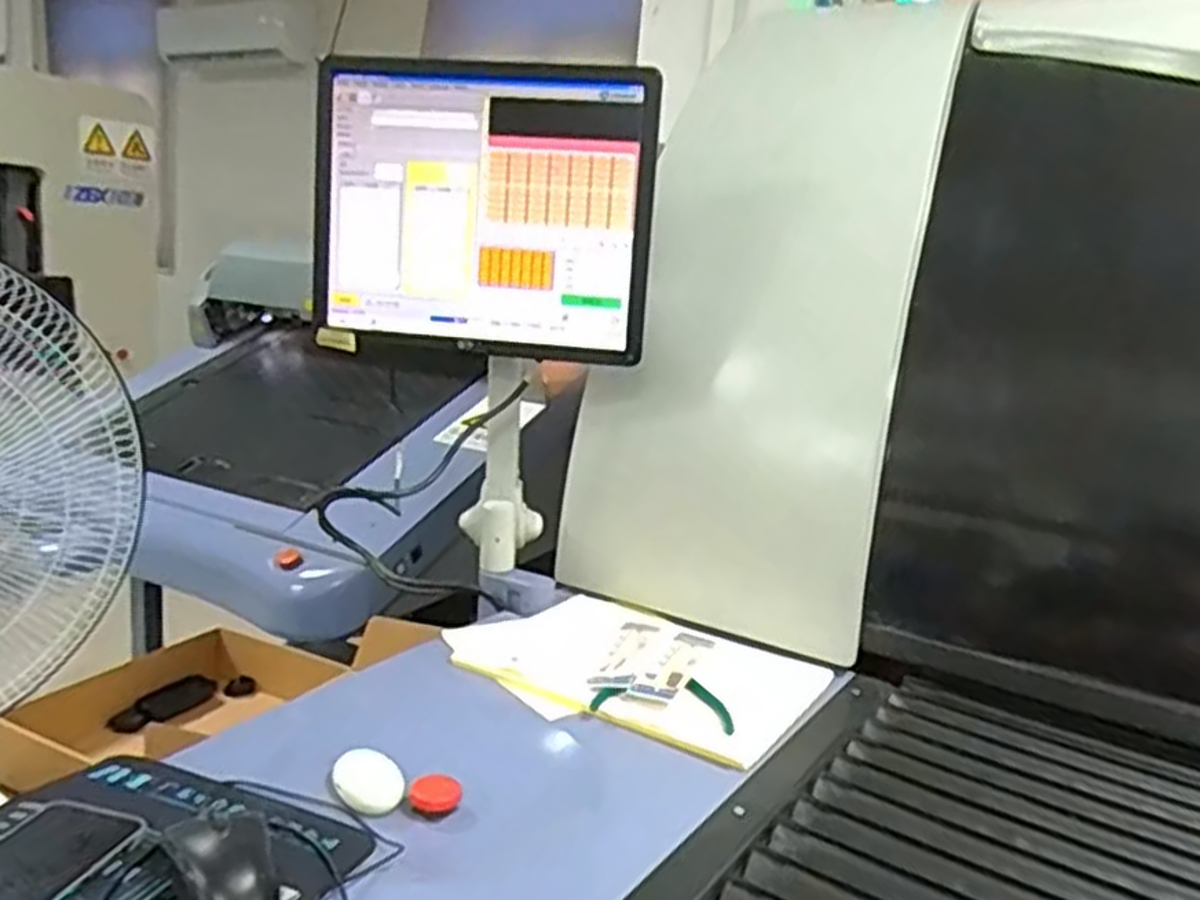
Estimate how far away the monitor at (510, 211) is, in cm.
105.3
